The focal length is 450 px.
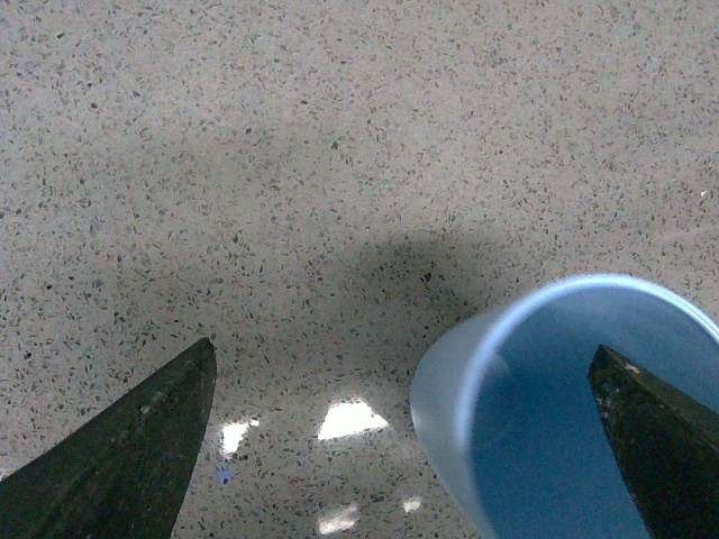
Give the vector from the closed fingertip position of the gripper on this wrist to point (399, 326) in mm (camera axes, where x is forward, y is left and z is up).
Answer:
(99, -8, -4)

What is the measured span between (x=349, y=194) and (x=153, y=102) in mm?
95

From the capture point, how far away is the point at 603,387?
97mm

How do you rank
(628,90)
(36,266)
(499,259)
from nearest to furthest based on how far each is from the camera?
(36,266), (499,259), (628,90)

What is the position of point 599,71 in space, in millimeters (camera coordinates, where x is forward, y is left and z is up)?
(236, -128, 109)

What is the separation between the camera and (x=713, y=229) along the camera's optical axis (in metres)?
0.236

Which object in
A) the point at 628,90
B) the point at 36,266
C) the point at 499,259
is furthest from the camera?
the point at 628,90

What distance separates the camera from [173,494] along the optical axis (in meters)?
0.085

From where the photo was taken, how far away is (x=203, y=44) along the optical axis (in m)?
0.203

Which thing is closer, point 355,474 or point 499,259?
point 355,474

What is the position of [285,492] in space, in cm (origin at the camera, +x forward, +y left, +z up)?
(18.5, 3.0, -9.0)

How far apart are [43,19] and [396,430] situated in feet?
0.771

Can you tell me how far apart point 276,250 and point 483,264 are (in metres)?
0.096

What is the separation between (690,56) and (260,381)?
0.286 m

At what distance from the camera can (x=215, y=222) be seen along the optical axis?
193 mm

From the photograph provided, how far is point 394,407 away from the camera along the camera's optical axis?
0.197 m

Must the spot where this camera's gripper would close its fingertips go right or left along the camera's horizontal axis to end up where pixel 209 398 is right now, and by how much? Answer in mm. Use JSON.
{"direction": "left", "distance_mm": 44}

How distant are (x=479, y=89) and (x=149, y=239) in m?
0.171

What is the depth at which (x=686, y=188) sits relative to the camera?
9.29 inches

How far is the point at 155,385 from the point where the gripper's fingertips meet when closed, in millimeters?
52

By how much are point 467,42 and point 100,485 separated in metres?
0.237

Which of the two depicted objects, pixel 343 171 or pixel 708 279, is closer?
pixel 343 171

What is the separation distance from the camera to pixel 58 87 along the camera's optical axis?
0.624 feet

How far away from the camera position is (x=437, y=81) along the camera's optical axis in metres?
0.219

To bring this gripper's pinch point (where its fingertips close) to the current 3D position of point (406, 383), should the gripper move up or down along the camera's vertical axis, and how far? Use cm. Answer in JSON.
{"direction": "down", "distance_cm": 2.9}

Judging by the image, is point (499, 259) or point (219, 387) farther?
point (499, 259)

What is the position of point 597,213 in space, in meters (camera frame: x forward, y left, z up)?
(0.225, -0.120, 0.032)
